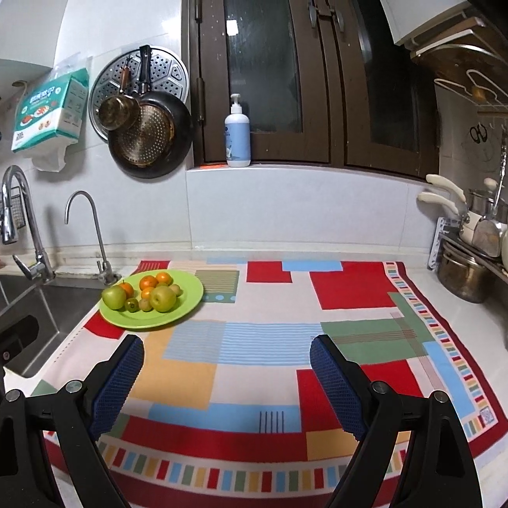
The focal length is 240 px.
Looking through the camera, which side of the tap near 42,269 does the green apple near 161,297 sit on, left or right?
right
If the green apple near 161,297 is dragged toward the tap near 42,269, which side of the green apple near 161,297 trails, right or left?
right
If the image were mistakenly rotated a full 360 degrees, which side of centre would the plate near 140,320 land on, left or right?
left
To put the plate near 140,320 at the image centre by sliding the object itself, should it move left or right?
right
